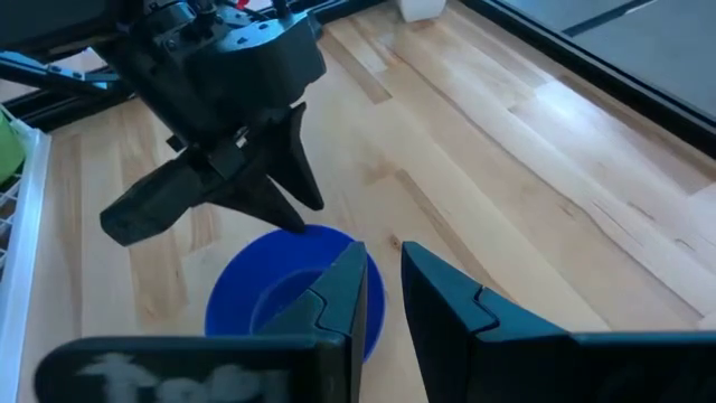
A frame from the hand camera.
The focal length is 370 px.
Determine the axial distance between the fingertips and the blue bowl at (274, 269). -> 149 millimetres
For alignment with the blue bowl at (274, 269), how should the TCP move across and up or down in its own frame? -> 74 millimetres left / 93 millimetres down
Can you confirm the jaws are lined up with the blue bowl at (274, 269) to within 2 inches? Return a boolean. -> False
